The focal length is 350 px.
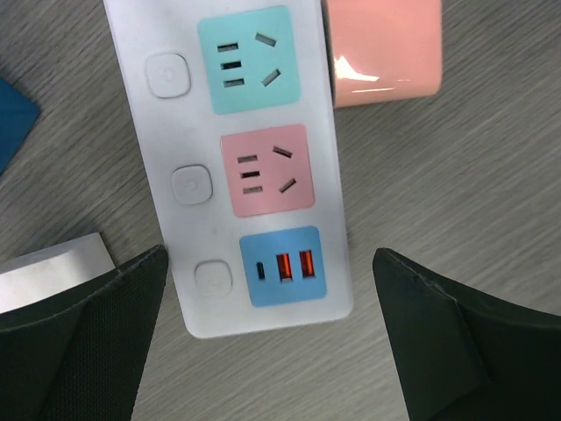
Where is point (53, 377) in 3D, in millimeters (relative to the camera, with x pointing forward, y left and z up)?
(72, 48, -35)

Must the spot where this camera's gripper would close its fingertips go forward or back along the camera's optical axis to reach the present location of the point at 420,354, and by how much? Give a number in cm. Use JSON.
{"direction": "back", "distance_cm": 4.4}

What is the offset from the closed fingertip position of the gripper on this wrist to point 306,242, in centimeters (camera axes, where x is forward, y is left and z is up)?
(-0.4, -1.4, 0.6)

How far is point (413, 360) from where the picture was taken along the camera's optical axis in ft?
0.360

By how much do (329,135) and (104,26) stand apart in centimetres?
11.2

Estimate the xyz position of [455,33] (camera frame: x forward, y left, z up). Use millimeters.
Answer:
(152, -78, 80)

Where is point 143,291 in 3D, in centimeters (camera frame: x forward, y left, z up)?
(12.2, 4.9, -2.8)

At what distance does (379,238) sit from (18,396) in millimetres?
152

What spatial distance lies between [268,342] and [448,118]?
0.149 m

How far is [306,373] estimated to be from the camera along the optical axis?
199 millimetres

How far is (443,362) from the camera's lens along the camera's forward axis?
92 mm

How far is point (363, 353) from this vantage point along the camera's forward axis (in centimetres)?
19.5

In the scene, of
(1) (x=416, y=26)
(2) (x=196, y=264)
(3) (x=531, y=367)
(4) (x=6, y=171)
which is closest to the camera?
(3) (x=531, y=367)

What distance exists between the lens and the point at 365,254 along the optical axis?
17.9cm

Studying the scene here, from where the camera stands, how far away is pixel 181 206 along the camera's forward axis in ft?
0.462

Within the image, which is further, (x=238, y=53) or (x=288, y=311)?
(x=288, y=311)

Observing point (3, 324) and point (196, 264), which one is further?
point (196, 264)

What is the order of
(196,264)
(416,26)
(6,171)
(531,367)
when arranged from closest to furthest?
(531,367)
(416,26)
(196,264)
(6,171)

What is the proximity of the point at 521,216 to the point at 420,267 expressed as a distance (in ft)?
0.311

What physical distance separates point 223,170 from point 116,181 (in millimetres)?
67

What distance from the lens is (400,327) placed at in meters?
0.121

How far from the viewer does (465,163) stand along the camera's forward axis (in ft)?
0.548

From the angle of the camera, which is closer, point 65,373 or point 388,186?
point 65,373

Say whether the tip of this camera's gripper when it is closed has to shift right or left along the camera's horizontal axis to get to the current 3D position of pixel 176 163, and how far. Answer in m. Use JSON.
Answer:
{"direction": "left", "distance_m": 0.038}

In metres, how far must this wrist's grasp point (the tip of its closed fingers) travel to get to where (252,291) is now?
0.019

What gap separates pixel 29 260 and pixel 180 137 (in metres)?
0.096

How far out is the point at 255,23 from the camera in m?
0.123
